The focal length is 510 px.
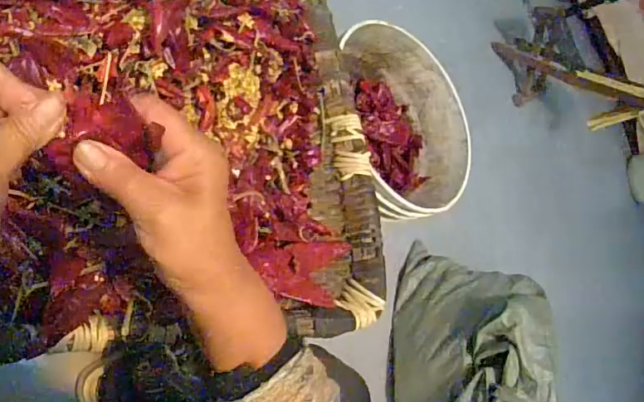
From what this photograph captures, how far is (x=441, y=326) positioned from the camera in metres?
1.019

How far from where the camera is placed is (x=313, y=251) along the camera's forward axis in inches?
21.89

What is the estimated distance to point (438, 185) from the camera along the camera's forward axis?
0.832m

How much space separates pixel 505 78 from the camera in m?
1.638

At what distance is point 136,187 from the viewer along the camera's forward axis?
25.6 centimetres

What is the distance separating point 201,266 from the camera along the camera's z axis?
0.893 feet

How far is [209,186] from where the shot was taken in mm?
269
